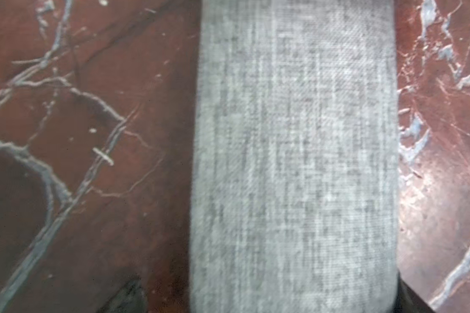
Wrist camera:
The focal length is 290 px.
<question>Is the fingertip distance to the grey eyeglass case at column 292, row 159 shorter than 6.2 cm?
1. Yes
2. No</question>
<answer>1.</answer>
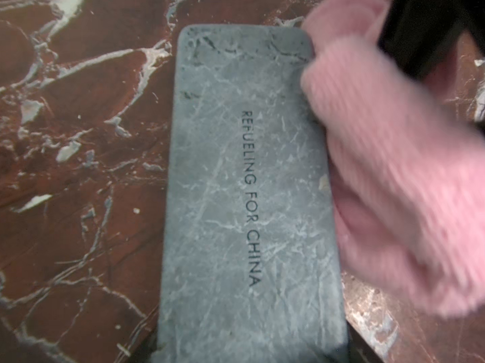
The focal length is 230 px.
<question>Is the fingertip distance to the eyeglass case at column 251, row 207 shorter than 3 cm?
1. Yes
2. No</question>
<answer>2.</answer>
